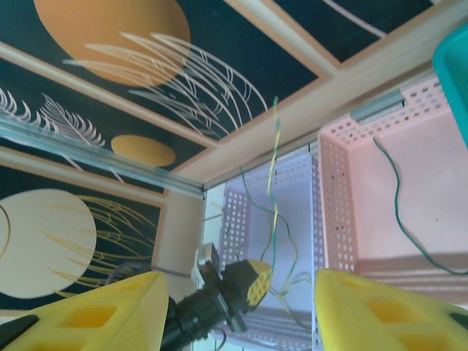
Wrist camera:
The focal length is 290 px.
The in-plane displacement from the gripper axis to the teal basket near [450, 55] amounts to 11 in to the right and 2 in up.
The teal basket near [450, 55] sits 17 in from the gripper's fingertips.
